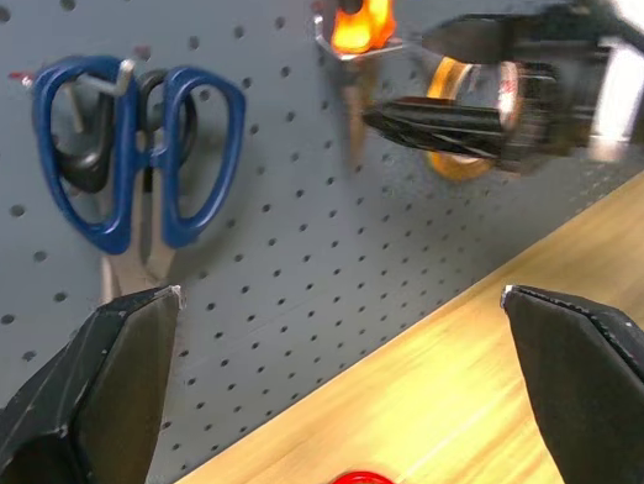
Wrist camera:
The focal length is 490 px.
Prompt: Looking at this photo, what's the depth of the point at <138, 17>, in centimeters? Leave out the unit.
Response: 21.0

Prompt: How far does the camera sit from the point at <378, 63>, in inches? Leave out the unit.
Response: 11.8

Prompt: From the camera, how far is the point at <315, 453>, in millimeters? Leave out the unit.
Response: 343

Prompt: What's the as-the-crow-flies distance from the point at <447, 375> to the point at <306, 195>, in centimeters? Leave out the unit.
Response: 19.5

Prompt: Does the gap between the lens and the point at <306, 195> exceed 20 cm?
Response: yes

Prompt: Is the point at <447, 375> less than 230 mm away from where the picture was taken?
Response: no

